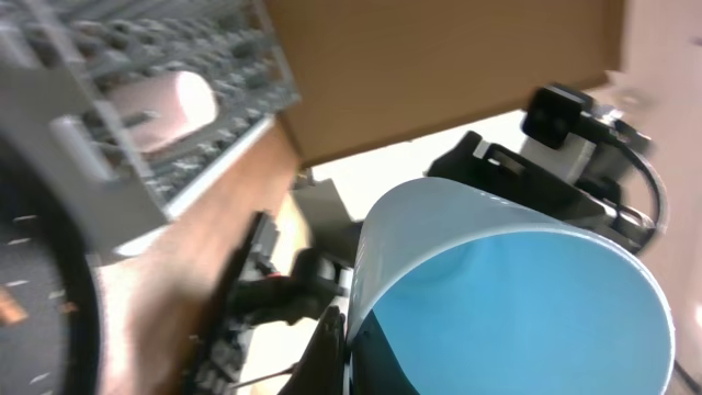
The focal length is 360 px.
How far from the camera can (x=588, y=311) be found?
117mm

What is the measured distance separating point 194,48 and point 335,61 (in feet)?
1.137

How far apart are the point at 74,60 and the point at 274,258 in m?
0.477

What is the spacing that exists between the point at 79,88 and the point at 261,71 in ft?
1.521

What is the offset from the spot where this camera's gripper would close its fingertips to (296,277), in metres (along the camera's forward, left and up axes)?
(0.365, 0.070, -0.067)

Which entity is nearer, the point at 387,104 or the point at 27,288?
the point at 27,288

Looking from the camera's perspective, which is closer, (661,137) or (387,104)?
(387,104)

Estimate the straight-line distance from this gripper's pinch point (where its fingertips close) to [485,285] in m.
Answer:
0.078

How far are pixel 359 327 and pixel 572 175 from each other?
29.0 cm

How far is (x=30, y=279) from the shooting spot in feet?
0.920

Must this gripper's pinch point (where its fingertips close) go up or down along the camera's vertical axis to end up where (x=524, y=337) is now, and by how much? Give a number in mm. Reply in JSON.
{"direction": "down", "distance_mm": 19}

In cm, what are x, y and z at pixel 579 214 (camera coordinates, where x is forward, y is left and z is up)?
(25.8, -16.6, -1.2)

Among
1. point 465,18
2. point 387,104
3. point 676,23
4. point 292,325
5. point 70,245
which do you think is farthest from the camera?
point 676,23

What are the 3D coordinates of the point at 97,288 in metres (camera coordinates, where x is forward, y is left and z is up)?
(0.314, 0.227, -0.080)

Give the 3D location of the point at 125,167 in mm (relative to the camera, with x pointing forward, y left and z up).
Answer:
(293, 188, 26)

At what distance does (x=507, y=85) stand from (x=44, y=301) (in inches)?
33.50

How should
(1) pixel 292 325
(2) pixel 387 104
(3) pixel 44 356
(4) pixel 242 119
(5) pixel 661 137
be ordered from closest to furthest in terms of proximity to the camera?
(3) pixel 44 356
(1) pixel 292 325
(4) pixel 242 119
(2) pixel 387 104
(5) pixel 661 137

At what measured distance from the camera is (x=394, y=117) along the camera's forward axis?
0.863 m

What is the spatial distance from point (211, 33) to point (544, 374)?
657 millimetres

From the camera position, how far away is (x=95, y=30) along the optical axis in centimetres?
38.6

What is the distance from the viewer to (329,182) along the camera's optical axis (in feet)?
8.492

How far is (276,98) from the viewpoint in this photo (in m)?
0.717

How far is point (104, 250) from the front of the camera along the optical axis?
1.054ft

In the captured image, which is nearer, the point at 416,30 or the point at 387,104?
the point at 416,30

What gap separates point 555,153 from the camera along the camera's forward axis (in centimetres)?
29.8

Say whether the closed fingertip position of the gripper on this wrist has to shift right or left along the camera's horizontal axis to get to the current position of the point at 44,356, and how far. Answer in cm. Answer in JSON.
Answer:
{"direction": "left", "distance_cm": 24.0}

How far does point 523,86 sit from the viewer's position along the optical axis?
78.6 centimetres
